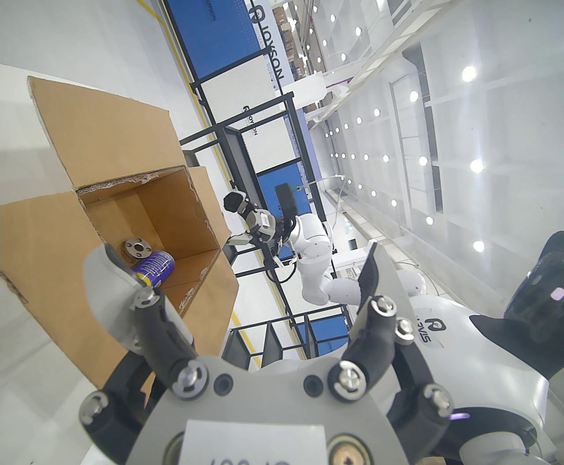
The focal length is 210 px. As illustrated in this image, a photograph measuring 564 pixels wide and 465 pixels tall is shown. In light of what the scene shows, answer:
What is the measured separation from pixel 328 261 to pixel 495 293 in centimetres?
547.7

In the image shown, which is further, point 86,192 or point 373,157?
point 373,157

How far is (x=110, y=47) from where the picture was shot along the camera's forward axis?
1.456 m

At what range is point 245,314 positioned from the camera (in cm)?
257.8

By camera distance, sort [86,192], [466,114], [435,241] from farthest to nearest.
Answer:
[435,241] → [466,114] → [86,192]

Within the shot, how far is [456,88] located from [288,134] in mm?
3211

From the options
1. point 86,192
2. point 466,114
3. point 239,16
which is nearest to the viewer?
point 86,192

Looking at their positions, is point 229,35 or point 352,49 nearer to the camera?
point 229,35

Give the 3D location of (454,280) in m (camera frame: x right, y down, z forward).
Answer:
(4.127, 0.987, 4.499)

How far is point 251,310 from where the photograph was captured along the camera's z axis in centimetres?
278.0

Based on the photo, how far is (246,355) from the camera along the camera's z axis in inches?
78.21

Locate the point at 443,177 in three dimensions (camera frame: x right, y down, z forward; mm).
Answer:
(3616, -1227, 4198)

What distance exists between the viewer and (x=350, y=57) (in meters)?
4.490

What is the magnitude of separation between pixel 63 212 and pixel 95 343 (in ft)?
0.442

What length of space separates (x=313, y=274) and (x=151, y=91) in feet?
7.517

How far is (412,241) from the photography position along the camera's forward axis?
526.6 centimetres

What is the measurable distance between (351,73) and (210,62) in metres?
3.258

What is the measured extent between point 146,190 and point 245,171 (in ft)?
2.308

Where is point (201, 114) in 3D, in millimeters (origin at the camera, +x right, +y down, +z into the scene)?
(-936, -1687, 2858)

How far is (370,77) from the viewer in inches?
182.86

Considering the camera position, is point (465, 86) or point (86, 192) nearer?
point (86, 192)

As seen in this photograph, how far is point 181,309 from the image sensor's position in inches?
14.15

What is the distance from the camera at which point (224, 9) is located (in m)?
2.439
